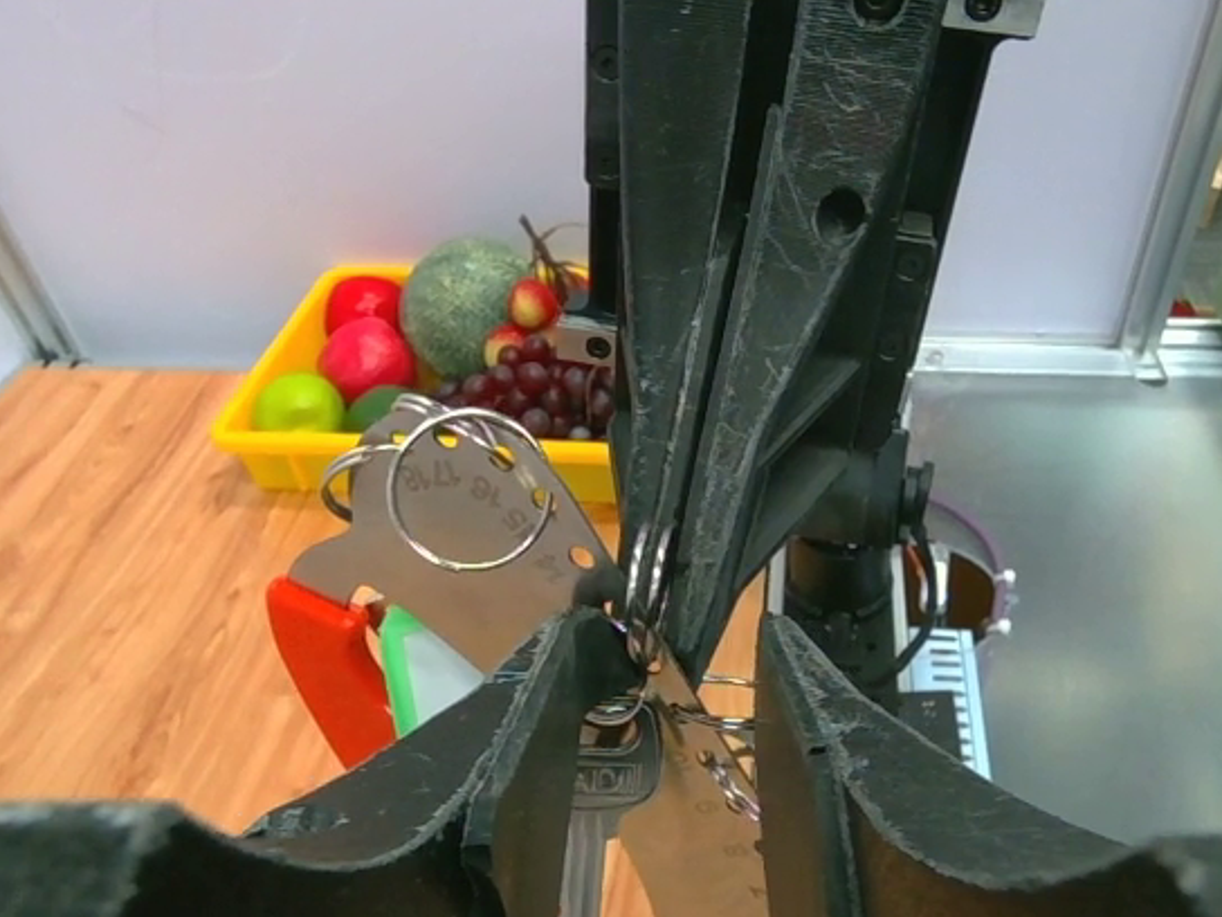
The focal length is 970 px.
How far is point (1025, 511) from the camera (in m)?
0.689
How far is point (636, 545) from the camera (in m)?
0.155
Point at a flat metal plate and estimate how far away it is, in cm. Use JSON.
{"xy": [493, 614], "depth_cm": 15.8}
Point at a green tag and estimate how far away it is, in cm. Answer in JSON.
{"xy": [416, 670], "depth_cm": 16.2}
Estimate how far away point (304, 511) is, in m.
0.735
